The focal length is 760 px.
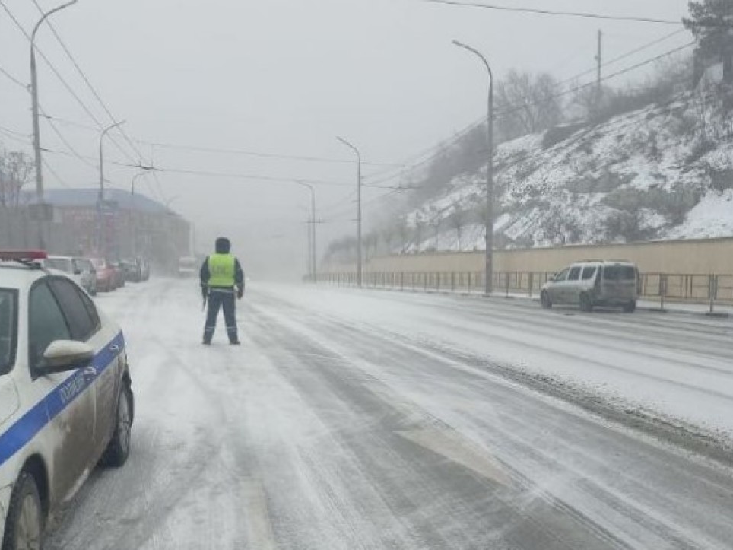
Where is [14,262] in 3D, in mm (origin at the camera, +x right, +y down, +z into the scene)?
(-2133, -78, 4625)

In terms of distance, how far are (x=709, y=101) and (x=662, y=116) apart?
17.8ft

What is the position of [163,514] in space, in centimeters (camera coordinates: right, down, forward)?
(-115, 136, 431)

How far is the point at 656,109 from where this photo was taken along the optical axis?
64015 mm

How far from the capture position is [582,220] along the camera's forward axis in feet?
170

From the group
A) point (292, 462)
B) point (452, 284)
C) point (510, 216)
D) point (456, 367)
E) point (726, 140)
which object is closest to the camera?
point (292, 462)

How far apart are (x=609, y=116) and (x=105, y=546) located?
2947 inches

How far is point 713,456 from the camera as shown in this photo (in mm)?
5681

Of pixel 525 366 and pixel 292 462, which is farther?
pixel 525 366

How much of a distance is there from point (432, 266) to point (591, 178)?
14.0 m

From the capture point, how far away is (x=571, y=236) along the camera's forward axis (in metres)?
51.0

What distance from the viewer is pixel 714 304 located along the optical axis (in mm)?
26087

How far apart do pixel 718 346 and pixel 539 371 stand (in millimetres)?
5205

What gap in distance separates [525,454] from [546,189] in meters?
58.1

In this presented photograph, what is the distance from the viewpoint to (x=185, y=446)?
5.81 metres

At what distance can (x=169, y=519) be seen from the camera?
4.24m

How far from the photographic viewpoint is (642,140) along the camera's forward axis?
59846 millimetres

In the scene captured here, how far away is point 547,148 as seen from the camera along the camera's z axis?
75.4 metres

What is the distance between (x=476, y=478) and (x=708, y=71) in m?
61.9

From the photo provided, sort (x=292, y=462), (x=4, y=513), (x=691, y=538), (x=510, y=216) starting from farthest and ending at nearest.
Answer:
(x=510, y=216) → (x=292, y=462) → (x=691, y=538) → (x=4, y=513)

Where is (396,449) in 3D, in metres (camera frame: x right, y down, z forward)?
(0.23, 1.33, 5.81)

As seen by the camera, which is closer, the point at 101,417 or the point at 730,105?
the point at 101,417

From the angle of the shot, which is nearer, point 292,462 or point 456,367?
point 292,462
